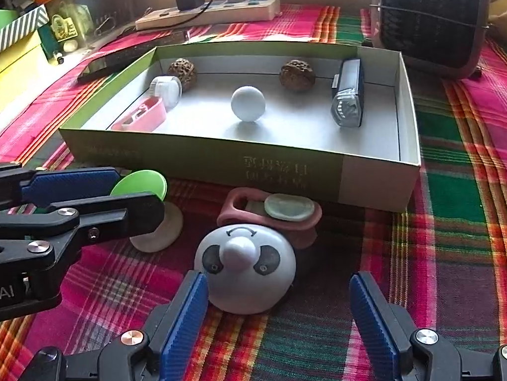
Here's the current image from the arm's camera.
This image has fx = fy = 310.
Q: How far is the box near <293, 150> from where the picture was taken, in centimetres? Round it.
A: 14 centimetres
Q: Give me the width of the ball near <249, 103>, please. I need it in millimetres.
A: 25 millimetres
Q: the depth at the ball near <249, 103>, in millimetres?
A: 207 millimetres
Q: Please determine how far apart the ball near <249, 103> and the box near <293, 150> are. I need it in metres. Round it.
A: 0.08 metres
